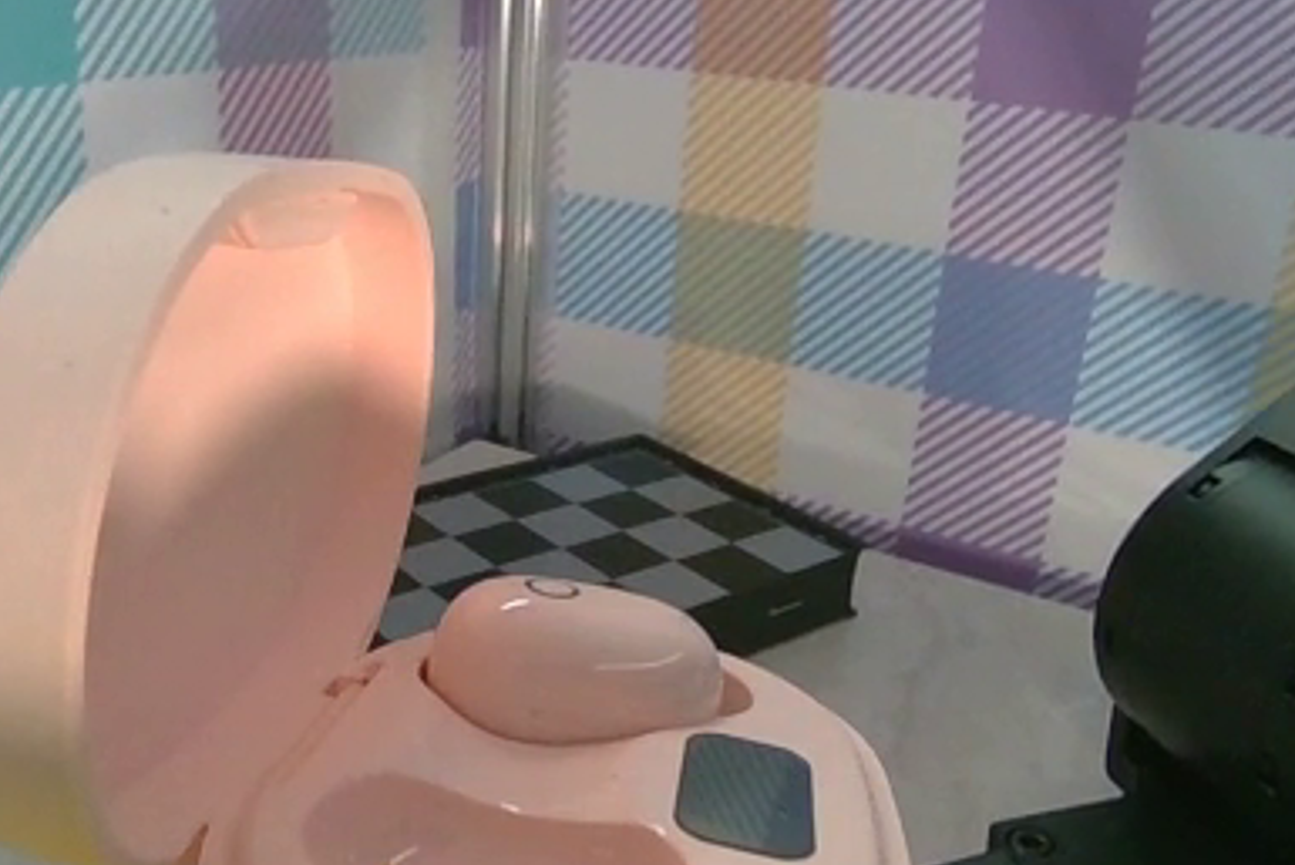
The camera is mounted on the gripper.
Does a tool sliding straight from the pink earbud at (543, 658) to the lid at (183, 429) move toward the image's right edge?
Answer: no
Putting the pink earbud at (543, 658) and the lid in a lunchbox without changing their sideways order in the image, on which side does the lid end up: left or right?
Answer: left
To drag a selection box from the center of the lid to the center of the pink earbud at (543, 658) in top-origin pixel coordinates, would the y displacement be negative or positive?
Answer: positive
